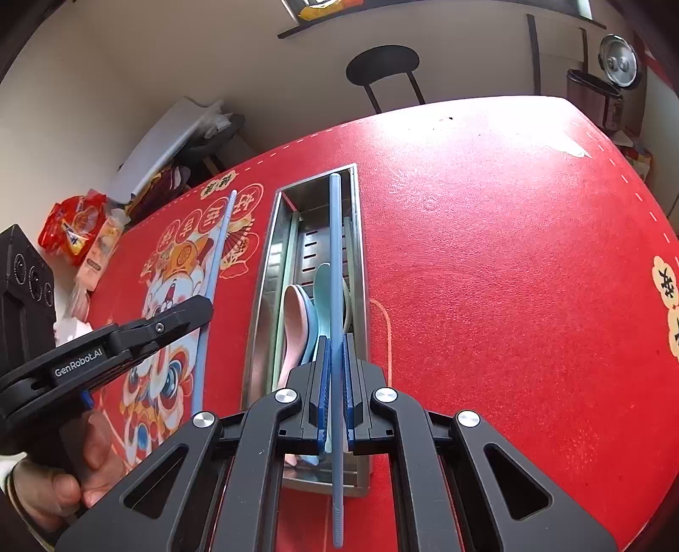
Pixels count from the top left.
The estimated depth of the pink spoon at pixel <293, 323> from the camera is 21.1 cm.
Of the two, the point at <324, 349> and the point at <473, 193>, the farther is the point at <473, 193>.
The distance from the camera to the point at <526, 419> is 12.6 cm.
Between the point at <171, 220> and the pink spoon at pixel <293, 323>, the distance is 47.3 cm.
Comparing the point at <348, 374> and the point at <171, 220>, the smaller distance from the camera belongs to the point at <348, 374>.
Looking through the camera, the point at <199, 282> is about 33.3 cm away.
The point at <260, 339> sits 20.2 cm from the camera.
